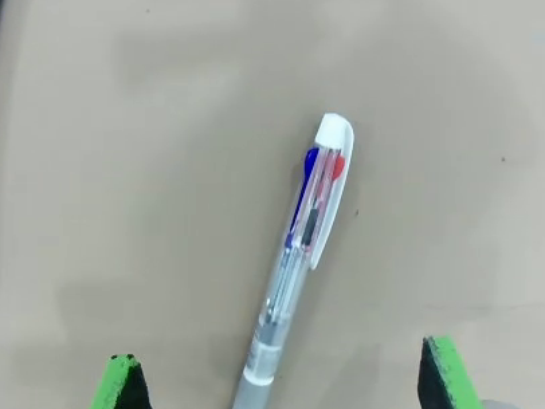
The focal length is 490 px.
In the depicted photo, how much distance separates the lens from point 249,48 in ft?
0.431

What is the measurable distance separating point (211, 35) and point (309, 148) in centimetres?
4.3

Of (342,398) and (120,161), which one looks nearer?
(120,161)

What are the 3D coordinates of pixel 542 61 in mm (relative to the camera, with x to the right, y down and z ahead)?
(87, -48, 136)

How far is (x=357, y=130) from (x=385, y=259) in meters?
0.044

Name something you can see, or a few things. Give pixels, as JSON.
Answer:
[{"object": "clear pen", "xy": [287, 291]}]

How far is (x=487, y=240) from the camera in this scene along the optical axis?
15.7 cm

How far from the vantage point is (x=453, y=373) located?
111mm

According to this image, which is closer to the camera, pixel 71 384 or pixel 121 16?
pixel 121 16

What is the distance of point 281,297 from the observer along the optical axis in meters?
0.153

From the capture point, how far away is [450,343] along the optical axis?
0.407ft

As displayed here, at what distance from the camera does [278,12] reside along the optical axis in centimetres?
12.9

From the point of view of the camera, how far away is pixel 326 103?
0.453 feet

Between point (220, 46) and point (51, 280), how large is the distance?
0.094 m

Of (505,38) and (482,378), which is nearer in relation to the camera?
(505,38)

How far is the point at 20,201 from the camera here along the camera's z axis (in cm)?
14.1

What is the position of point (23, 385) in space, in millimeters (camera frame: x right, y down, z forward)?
(-99, 70, 166)

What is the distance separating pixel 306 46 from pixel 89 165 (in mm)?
72
